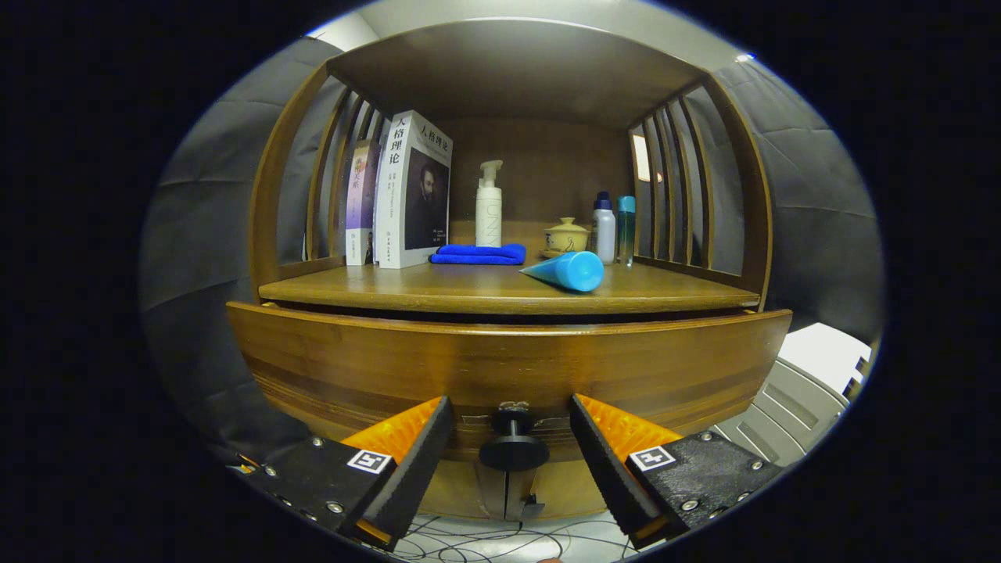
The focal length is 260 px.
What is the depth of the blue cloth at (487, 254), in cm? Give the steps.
Real size: about 14.0 cm
Opposite edges: (433, 254), (525, 254)
Size in pixels = 525 - 433 = 92 px
Depth = focal length * real size / size in pixels = 260 * 14.0 / 92 = 39.6 cm
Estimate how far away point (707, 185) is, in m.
0.242
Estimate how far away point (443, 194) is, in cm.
42.3
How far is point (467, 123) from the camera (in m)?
0.459
